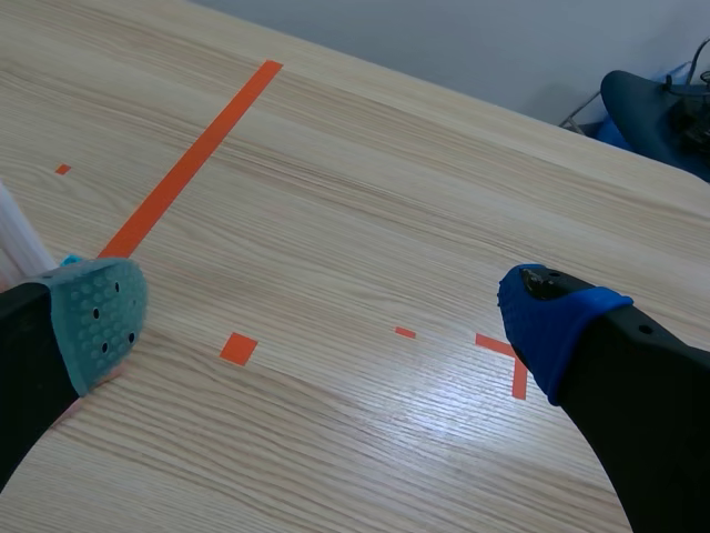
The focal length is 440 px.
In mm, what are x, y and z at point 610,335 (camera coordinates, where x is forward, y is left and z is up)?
(79, -46, -13)

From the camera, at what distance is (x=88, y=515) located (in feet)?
0.749

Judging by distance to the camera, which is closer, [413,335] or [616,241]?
[413,335]

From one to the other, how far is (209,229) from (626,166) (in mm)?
459

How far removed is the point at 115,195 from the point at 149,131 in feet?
0.258

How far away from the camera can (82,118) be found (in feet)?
1.248

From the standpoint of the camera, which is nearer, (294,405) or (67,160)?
(294,405)

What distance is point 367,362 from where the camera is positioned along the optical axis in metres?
0.306

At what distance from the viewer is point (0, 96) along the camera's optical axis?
1.235ft

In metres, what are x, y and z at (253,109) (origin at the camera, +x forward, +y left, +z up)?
(0.429, 0.108, 0.153)

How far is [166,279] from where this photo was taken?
0.312m

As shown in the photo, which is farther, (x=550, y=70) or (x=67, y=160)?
(x=550, y=70)

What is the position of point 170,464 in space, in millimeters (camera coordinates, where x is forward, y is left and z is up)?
(249, 111, -116)

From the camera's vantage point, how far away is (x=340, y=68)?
49.5 centimetres

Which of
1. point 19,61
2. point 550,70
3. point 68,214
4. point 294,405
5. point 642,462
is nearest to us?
point 642,462

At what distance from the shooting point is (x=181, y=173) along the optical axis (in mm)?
368

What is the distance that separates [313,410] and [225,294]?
0.341ft

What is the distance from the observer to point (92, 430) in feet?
0.821

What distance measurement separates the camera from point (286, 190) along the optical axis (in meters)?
0.380

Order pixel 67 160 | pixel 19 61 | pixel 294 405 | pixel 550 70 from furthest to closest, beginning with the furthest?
pixel 550 70 > pixel 19 61 > pixel 67 160 > pixel 294 405

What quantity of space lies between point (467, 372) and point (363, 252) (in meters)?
0.124

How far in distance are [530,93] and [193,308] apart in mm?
1414

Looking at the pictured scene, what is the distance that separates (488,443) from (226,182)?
0.948 feet
